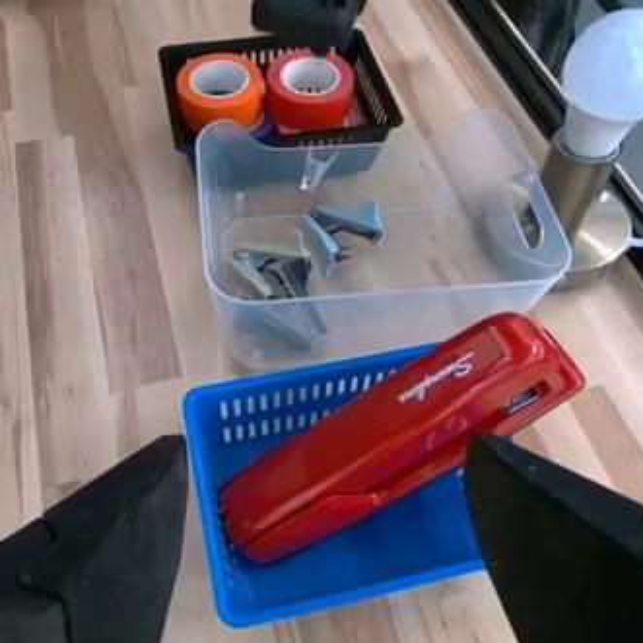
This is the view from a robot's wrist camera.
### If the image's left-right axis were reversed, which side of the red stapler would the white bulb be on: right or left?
left

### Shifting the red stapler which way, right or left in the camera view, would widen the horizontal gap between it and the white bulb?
left

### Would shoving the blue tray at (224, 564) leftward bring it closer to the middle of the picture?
no

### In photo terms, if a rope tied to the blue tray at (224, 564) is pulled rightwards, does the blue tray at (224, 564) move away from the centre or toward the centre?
toward the centre

